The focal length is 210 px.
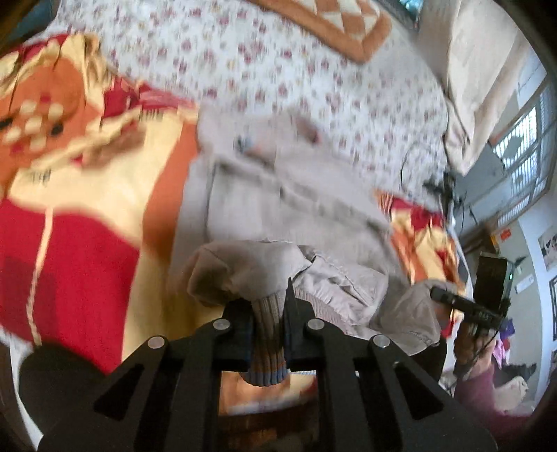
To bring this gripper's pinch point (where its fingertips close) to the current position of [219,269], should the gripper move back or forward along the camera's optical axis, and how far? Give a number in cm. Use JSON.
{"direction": "back", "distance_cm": 2.4}

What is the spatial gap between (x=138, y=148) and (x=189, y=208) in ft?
0.420

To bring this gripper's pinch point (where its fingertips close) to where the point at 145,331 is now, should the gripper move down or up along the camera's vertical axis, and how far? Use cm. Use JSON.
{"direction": "down", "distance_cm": 5.8}

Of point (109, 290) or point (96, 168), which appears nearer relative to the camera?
point (109, 290)

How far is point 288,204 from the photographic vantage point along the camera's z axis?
318mm

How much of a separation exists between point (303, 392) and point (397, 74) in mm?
772

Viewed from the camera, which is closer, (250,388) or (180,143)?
(250,388)

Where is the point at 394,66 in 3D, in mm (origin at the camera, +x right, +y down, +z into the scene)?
(371, -473, 411)

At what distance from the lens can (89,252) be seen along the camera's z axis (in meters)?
0.152

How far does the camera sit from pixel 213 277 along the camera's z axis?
0.109 m

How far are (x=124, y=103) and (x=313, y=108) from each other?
0.423 m

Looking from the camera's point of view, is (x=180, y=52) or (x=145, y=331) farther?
(x=180, y=52)

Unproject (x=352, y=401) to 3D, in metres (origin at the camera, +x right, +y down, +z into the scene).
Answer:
(0.022, 0.046, 0.040)

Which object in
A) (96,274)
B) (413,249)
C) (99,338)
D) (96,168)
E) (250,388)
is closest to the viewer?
(99,338)

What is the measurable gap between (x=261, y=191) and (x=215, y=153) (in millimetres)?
91

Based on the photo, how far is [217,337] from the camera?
0.226ft

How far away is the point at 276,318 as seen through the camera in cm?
8.6

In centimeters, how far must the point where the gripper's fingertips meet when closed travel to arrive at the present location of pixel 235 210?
14.0

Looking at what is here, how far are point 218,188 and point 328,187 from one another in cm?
19.8

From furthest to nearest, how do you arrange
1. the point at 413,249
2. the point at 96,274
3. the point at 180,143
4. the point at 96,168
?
the point at 413,249, the point at 180,143, the point at 96,168, the point at 96,274

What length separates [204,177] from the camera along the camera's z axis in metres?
0.265

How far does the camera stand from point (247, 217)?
257 mm

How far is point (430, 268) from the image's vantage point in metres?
0.502

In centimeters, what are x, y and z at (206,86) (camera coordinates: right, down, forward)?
(-13.0, -29.9, 37.0)

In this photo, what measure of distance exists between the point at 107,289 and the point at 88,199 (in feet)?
0.331

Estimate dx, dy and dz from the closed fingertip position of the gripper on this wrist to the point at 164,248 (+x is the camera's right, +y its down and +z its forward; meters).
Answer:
(-0.106, -0.014, 0.070)

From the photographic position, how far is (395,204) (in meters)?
0.608
